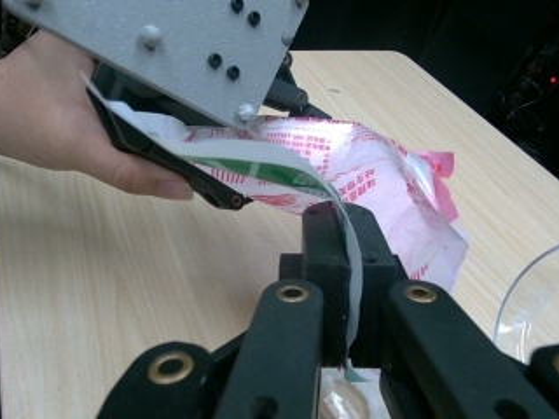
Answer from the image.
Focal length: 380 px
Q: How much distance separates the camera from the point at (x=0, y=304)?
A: 24.0 cm
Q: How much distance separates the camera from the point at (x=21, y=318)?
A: 23.6 cm
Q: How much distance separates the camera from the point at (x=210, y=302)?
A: 26.6 cm
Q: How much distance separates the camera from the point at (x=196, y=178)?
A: 17.9 cm
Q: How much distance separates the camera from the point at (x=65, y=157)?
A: 18.1 cm
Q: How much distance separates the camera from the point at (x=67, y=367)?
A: 22.3 cm
